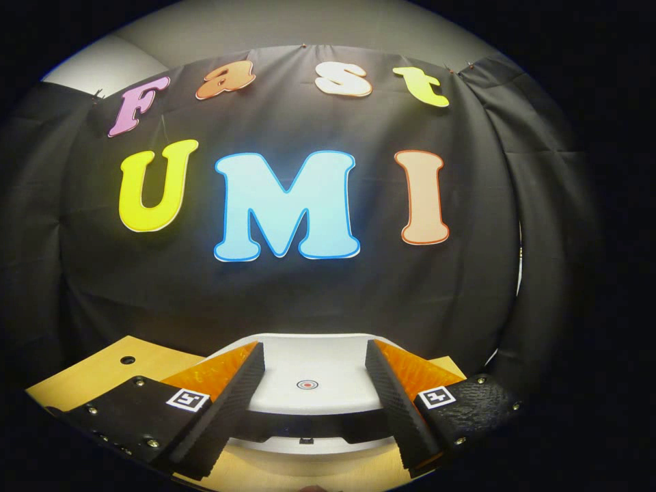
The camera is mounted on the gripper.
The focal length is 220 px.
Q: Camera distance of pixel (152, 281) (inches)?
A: roughly 17.7 in
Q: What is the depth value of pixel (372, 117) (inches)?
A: roughly 19.5 in
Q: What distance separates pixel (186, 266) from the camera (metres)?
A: roughly 0.466 m
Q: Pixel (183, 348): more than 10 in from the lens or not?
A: yes
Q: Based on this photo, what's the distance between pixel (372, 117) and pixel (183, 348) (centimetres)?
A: roughly 93.6 cm
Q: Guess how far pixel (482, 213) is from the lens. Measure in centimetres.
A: roughly 54.4 cm
